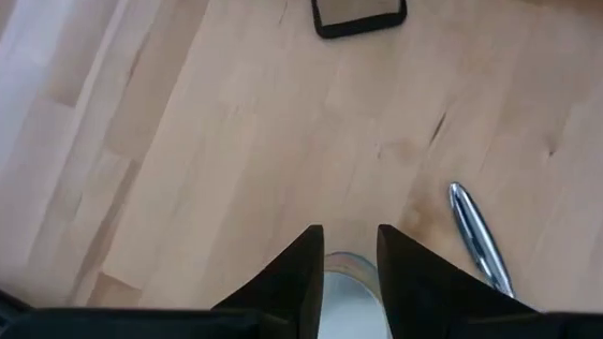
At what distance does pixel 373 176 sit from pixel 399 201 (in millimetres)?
29

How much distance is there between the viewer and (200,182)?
31.1cm

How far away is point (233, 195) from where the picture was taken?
305 millimetres

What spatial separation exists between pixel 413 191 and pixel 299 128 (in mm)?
109

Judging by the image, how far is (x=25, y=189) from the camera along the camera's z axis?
34.0 cm

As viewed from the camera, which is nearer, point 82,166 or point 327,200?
point 327,200

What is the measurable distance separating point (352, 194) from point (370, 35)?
138mm

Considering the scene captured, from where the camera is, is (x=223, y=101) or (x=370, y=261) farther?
(x=223, y=101)

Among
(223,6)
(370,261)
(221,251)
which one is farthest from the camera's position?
(223,6)

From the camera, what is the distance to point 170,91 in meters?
0.33

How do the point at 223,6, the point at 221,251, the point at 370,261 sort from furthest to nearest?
1. the point at 223,6
2. the point at 221,251
3. the point at 370,261

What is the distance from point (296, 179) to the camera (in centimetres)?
29.7

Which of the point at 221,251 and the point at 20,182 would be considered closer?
the point at 221,251

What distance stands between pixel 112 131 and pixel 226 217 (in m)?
0.14

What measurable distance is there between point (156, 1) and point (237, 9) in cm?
8.2

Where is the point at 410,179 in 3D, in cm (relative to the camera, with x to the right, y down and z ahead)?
(8.9, 0.8, 28.1)

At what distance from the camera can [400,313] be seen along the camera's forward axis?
0.267ft

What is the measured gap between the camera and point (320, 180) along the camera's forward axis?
293mm

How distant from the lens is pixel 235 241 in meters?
0.30

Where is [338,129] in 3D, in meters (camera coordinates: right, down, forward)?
(0.032, -0.034, 0.295)

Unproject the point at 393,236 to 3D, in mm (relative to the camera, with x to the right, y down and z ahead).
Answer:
(25, 18, 93)

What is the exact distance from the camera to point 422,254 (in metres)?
0.08

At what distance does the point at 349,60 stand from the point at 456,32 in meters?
0.09
